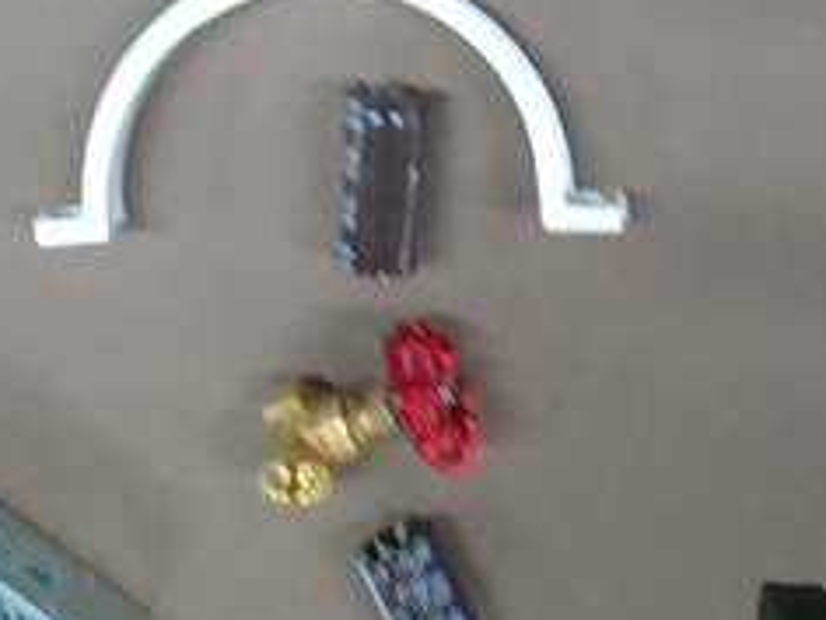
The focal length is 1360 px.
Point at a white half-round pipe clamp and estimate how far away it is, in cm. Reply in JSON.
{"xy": [575, 208], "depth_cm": 44.7}
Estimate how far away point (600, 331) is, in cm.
47.8
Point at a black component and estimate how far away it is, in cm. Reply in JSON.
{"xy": [411, 576], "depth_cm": 47.5}
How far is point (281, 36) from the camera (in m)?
0.47
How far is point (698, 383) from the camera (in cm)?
47.9
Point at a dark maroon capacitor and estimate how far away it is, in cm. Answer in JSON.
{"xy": [379, 110], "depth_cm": 44.5}
